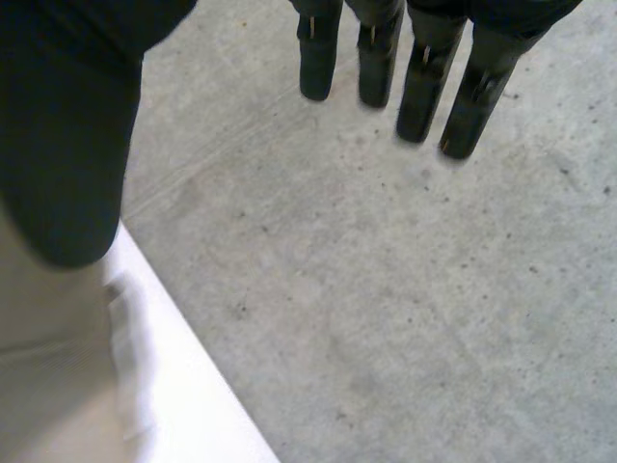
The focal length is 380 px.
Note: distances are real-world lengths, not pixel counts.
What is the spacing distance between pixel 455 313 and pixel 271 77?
1.405 feet

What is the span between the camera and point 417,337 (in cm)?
52.7

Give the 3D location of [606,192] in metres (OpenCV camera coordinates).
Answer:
(0.421, -0.050, 0.524)

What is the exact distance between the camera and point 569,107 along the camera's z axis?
0.534m

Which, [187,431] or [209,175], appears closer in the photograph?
[187,431]

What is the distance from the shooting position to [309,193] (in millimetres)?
546

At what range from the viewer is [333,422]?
0.527 meters

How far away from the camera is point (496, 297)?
1.719 feet

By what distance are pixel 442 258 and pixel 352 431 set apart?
10.73 inches

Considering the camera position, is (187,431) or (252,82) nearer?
(187,431)

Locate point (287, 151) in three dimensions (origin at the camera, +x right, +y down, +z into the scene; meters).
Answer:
(-0.025, -0.111, 0.551)

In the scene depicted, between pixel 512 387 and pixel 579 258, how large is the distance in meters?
0.200

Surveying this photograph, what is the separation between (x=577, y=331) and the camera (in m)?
0.515

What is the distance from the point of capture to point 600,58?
1.757 feet

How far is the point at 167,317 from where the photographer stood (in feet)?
1.663

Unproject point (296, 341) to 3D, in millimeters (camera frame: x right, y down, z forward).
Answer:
(-12, 160, 535)

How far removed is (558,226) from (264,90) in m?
0.460

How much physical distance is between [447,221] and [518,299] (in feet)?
0.473

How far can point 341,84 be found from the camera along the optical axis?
0.554 meters

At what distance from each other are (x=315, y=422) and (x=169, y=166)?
1.387ft
